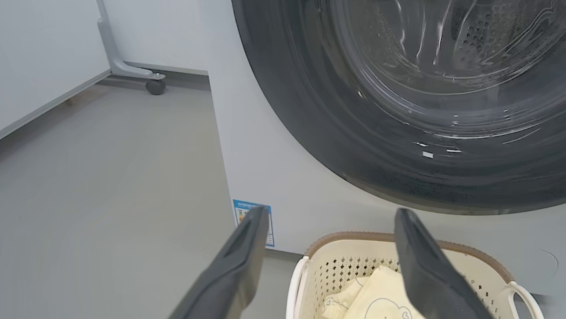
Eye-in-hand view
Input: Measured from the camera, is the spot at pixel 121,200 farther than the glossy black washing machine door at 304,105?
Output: Yes.
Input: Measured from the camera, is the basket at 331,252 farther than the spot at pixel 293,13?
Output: Yes.
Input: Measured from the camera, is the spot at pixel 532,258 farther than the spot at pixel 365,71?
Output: Yes.
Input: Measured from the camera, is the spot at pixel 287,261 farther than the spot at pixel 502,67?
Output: Yes.
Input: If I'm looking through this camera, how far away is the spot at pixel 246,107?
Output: 16.7 inches.
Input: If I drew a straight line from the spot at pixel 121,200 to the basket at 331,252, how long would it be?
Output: 19.5 inches.
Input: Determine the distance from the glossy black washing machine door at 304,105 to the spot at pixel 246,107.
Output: 3.3 inches.
